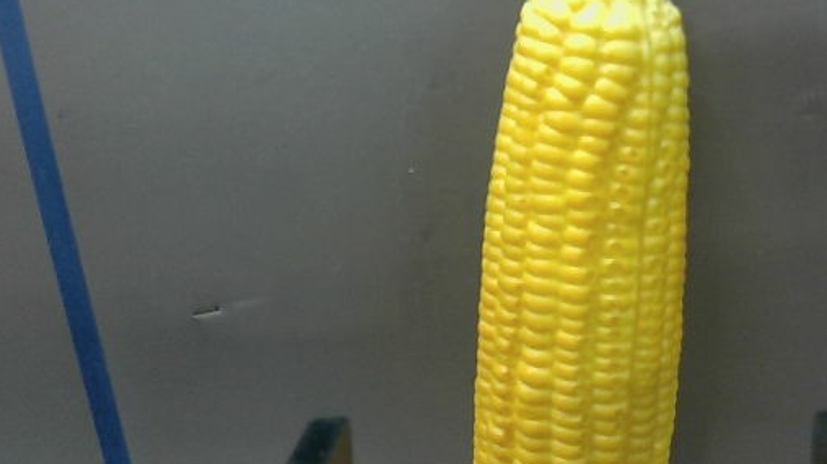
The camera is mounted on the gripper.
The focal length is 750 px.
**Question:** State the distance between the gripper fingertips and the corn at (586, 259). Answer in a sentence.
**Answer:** Distance from the claw tips to the corn at (586, 259) is estimated at 3.7 centimetres.

